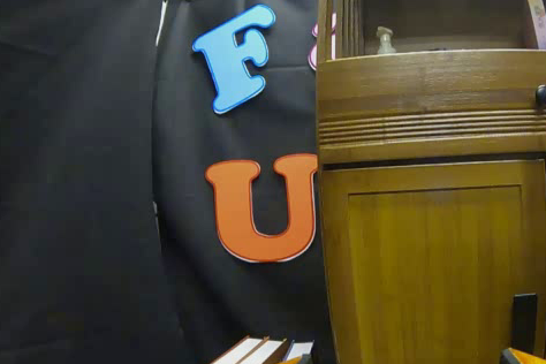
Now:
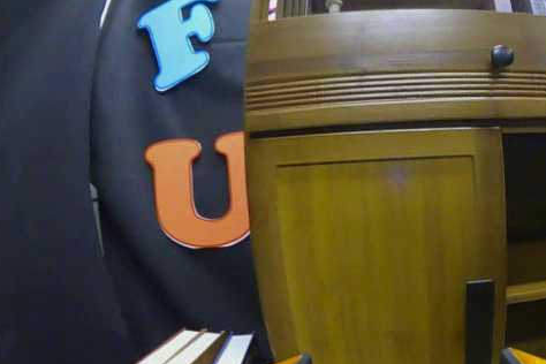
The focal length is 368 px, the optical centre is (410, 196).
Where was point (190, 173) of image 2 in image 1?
[250, 192]
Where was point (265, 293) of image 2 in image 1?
[334, 306]
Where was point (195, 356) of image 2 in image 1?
[260, 361]
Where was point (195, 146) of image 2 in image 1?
[254, 167]
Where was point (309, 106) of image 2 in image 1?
[376, 141]
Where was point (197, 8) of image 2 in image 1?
[250, 33]
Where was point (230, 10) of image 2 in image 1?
[283, 36]
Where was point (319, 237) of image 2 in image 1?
[385, 257]
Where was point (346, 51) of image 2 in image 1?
[407, 91]
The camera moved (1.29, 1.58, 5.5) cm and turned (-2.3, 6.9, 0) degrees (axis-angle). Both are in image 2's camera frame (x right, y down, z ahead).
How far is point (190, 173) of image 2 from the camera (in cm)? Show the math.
In image 1: (250, 192)
Lens distortion: too large to triangulate
Depth ≈ 75.0 cm
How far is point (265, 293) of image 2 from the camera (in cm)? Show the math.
In image 1: (334, 306)
Lens distortion: too large to triangulate
Depth ≈ 36.4 cm
